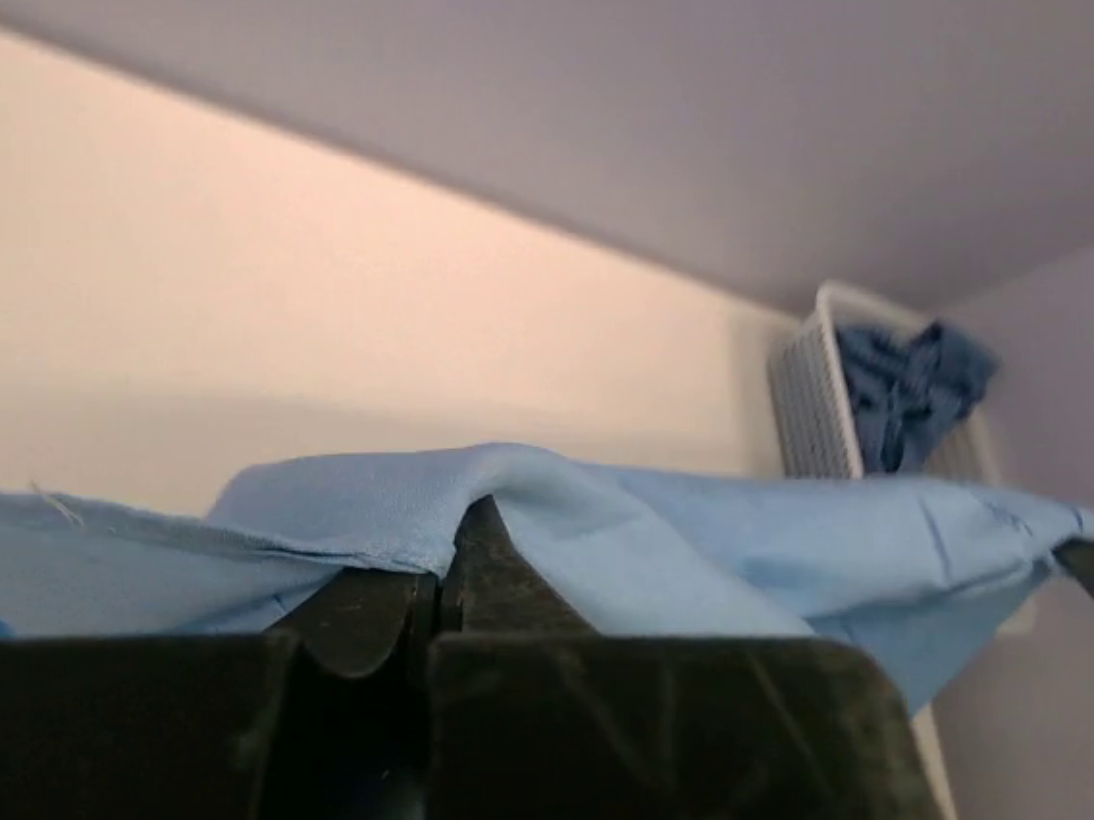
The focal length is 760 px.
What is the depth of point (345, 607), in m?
0.08
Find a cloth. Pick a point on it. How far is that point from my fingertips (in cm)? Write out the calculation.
Where the fingertips would meet: at (453, 495), depth: about 14.9 cm
Cloth: at (915, 387), depth: about 82.6 cm
Forward = object depth - fingertip depth = 82.6 - 14.9 = 67.7 cm
Right of the fingertips: about 48.4 cm
Down from the fingertips: about -4.4 cm
Total distance = sqrt(forward^2 + right^2 + down^2) = sqrt(67.7^2 + 48.4^2 + (-4.4)^2) = 83.3 cm
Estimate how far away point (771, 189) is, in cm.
70.2
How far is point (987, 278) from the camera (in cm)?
84.6
